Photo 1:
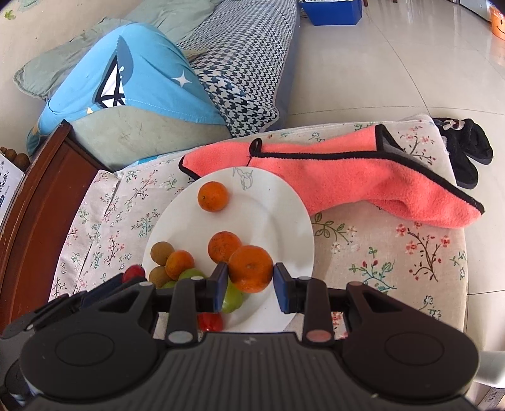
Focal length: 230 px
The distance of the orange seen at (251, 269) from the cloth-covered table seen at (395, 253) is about 12.7 cm.
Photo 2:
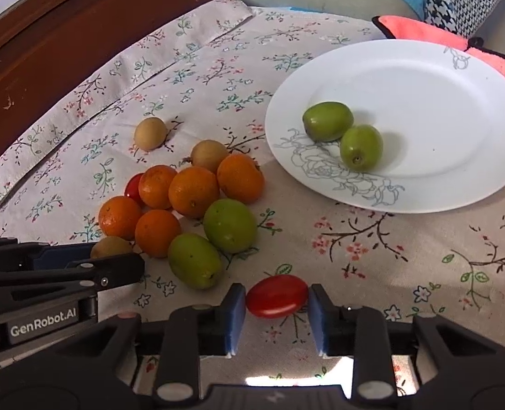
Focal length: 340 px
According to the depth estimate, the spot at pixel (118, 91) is 38.9 cm from the camera.
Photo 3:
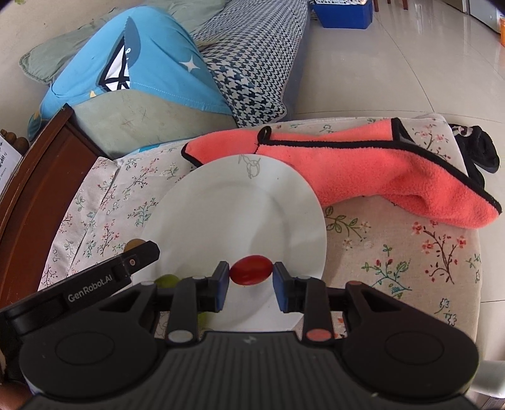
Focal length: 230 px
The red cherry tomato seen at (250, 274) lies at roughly 13.6 cm from the camera.
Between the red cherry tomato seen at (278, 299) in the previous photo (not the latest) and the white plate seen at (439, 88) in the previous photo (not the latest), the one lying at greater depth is the white plate.
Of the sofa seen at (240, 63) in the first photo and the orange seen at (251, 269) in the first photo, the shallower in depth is the orange.
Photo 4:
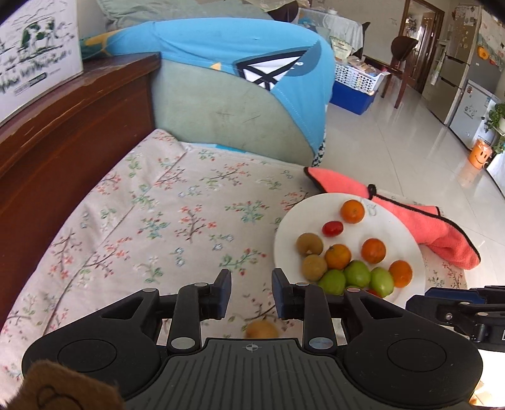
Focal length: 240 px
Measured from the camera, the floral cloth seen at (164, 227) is 28.2 cm away.
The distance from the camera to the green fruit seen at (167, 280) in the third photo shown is 19.3 cm.
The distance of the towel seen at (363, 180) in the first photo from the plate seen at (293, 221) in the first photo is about 6.9 cm.
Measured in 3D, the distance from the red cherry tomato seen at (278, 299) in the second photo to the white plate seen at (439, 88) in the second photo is 22.0 cm.
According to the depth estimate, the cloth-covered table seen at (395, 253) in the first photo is 17.0 cm from the camera.
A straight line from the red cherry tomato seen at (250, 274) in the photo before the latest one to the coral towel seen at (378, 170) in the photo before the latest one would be 11.9 cm long.
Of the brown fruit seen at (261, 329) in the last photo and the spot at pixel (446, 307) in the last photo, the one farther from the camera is the brown fruit seen at (261, 329) in the last photo.
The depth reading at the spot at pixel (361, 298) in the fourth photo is 8.6 cm.
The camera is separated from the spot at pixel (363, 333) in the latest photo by 6.1 cm.
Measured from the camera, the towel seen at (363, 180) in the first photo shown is 17.2 cm away.
